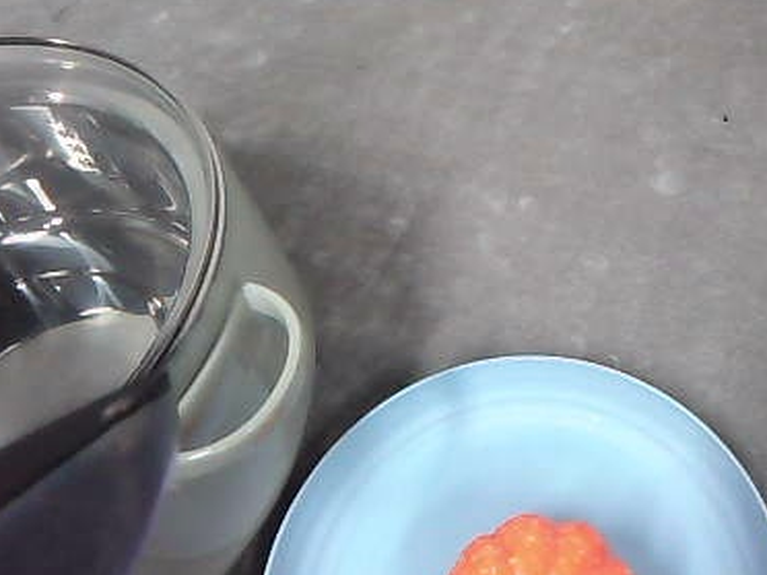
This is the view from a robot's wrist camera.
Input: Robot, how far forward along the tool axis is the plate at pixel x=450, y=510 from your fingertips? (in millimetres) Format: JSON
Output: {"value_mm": 207}
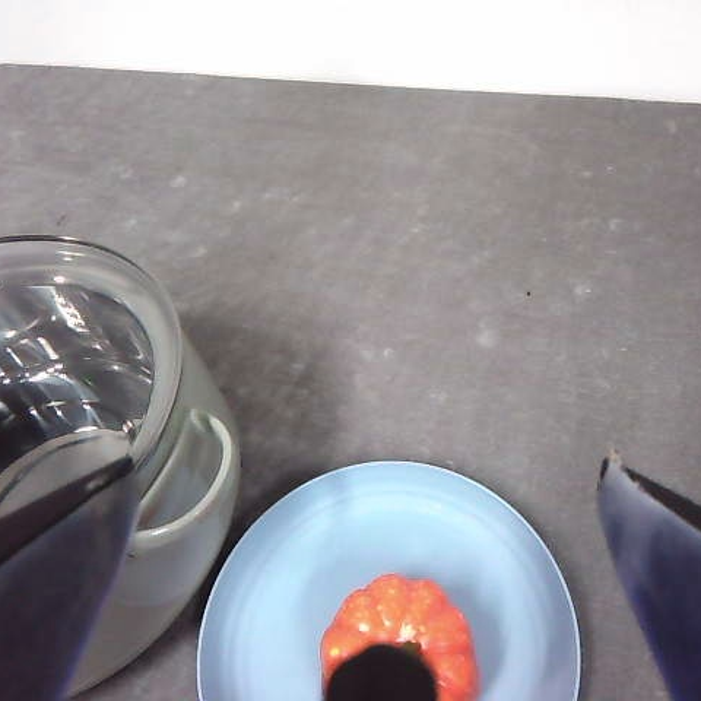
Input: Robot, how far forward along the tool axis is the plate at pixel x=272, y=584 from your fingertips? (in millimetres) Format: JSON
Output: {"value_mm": 198}
